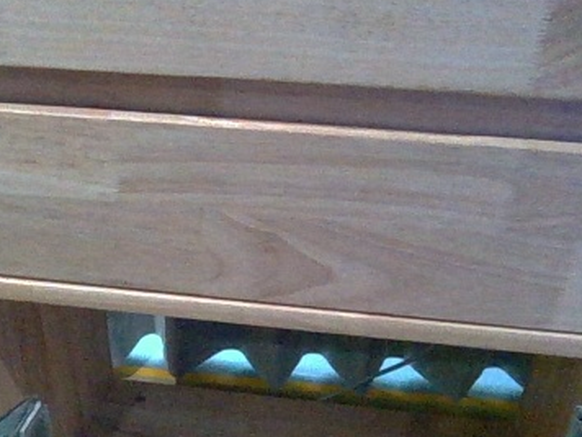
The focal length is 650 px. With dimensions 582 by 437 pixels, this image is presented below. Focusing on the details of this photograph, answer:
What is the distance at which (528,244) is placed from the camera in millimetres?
426

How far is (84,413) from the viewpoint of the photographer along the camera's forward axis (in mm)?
789

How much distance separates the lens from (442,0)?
36.7 cm

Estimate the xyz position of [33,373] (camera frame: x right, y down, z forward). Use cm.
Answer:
(-26.0, 15.6, 63.1)

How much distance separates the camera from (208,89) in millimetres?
408

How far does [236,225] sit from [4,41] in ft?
0.60

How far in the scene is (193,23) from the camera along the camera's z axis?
38.3 centimetres

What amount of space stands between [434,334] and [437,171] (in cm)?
12.2

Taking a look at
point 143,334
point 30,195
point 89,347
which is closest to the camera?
point 30,195

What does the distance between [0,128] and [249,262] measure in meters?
0.19

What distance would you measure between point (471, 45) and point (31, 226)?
0.31 m

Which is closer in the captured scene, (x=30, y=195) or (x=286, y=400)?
(x=30, y=195)

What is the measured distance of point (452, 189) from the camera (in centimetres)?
41.3

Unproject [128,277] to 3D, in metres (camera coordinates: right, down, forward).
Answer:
(-0.118, 0.043, 0.464)

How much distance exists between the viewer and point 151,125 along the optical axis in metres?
0.41

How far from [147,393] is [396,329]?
1.716ft

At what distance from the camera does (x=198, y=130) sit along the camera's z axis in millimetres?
409

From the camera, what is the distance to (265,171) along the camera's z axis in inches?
16.44

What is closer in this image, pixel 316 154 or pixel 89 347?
pixel 316 154

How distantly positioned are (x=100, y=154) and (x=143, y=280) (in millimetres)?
97

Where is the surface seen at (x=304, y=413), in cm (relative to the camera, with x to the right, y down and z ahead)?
(1.9, 26.4, 86.7)

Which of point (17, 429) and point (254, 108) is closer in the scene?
point (17, 429)

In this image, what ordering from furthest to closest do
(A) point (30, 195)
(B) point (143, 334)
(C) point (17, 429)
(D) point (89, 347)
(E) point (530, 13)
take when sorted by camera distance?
1. (B) point (143, 334)
2. (D) point (89, 347)
3. (A) point (30, 195)
4. (E) point (530, 13)
5. (C) point (17, 429)
